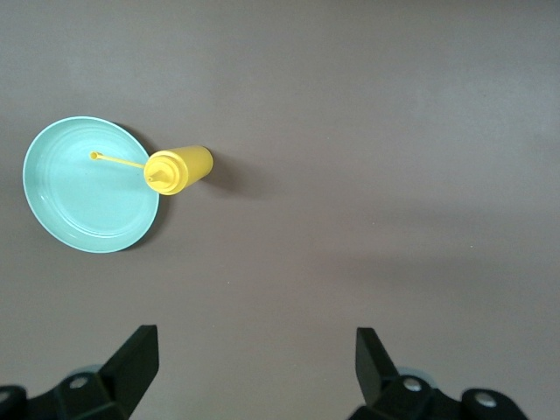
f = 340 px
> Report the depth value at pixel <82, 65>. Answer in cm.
I'd say 46.9 cm.
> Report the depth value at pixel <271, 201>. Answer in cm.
I'd say 50.5 cm.
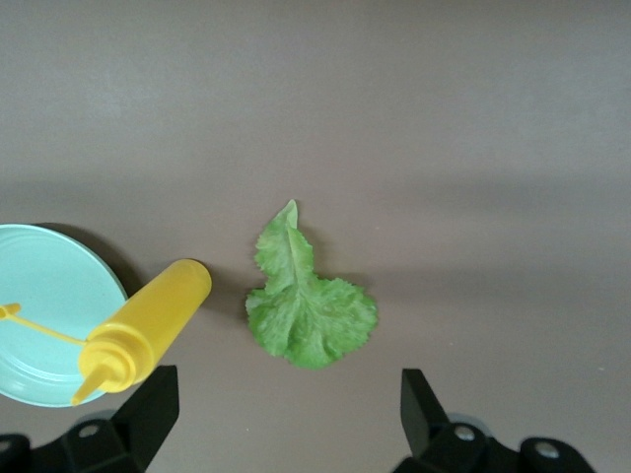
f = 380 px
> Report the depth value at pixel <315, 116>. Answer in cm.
I'd say 33.6 cm.
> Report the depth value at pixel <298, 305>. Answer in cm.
I'd say 37.3 cm.
